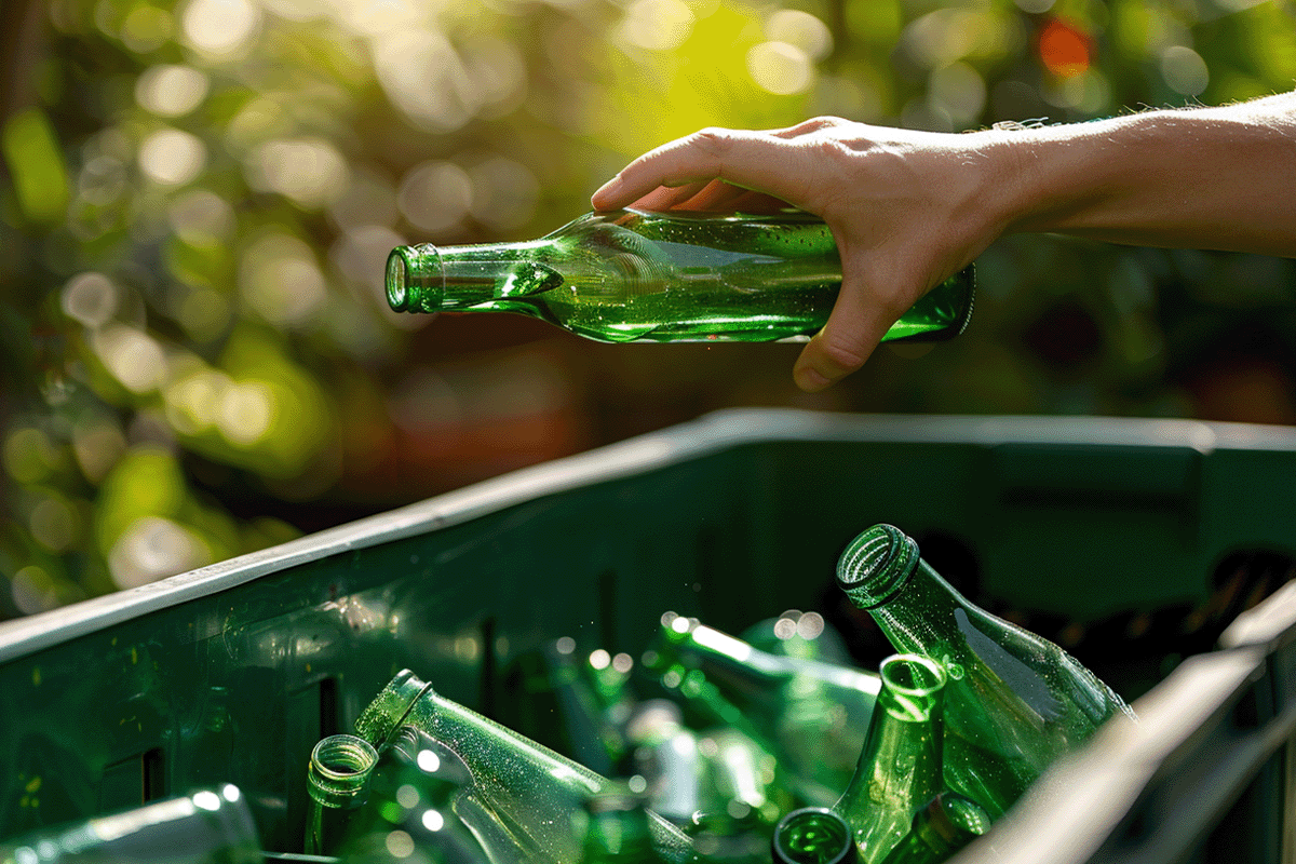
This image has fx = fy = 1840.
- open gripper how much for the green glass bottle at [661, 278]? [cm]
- About 5 cm, judging by the image.
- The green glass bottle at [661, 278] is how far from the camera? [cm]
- I'd say 75 cm.
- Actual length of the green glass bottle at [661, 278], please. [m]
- I'd say 0.23 m.
